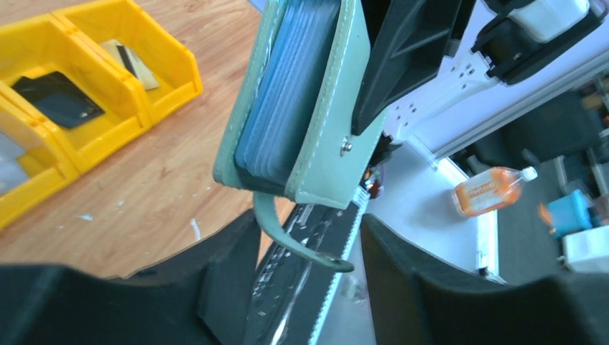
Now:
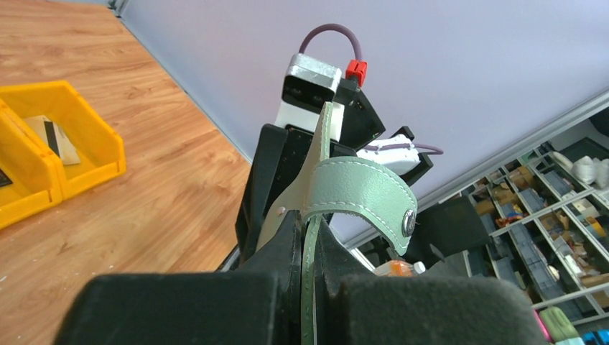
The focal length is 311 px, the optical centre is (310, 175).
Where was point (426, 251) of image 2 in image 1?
[517, 157]
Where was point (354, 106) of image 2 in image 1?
moved
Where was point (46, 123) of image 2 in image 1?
[118, 47]
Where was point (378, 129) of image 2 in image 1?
moved
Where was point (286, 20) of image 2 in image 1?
out of view
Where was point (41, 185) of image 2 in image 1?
[129, 112]
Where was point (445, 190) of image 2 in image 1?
[573, 78]
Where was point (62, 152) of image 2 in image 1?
[140, 77]
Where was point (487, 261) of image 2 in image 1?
[587, 166]
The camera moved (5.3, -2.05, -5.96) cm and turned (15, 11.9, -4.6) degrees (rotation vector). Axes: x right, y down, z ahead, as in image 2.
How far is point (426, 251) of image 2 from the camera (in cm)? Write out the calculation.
Same point in image 1: (517, 157)
Lens distortion: small
With the camera's turn undone = (517, 157) rotated by (-15, -11.9, 4.6) degrees = (435, 250)
Shift in x = 435 − 426 = 9 px, too small to triangulate
Depth ≈ 248.0 cm
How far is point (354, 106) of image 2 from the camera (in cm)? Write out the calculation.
Same point in image 1: it moved, so can't triangulate
Depth ≈ 32.2 cm
